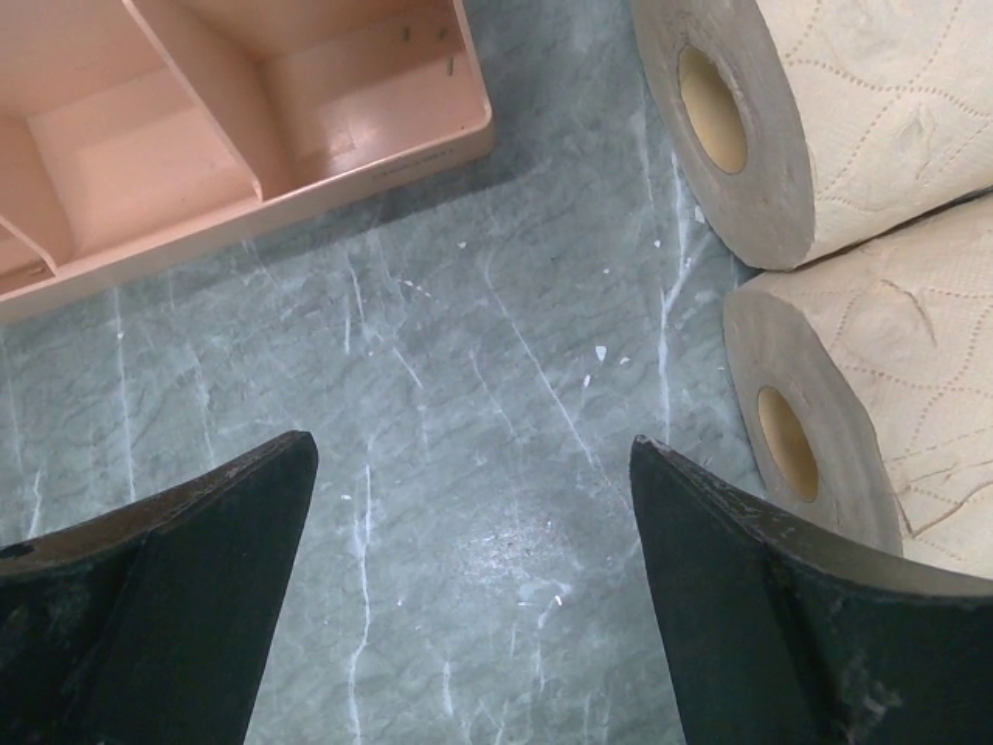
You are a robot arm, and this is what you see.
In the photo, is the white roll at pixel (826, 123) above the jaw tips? Yes.
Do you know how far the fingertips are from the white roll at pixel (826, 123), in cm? 10.9 cm.
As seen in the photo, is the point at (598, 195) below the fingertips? No.
